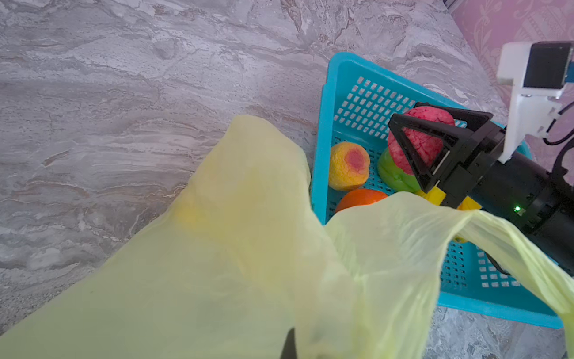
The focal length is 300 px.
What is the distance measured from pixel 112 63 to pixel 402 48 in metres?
0.52

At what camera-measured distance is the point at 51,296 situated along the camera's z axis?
10.99 inches

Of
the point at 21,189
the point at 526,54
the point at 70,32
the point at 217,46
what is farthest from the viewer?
the point at 217,46

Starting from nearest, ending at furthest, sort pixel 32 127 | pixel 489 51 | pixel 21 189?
pixel 21 189 → pixel 32 127 → pixel 489 51

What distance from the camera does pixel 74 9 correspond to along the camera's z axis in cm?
37.8

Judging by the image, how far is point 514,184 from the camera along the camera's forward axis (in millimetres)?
248

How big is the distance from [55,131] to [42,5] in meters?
0.16

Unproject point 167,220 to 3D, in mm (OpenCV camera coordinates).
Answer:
(-122, 39, 318)

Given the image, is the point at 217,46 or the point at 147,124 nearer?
the point at 147,124

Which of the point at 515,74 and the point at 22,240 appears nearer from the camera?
the point at 515,74

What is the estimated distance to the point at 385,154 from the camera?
1.378 ft

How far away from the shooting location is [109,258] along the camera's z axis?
0.30m

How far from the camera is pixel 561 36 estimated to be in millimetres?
594

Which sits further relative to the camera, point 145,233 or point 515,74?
point 145,233

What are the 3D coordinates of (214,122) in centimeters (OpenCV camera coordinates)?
(-9.3, -7.0, 39.1)

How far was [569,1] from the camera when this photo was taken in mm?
570

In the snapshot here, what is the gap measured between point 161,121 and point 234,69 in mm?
127

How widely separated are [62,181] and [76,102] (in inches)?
3.45

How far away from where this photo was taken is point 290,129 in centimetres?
42.7

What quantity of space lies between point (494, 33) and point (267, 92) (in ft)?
2.12

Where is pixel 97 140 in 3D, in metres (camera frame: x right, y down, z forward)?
(-0.204, -0.040, 0.336)

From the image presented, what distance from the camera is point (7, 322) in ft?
0.87
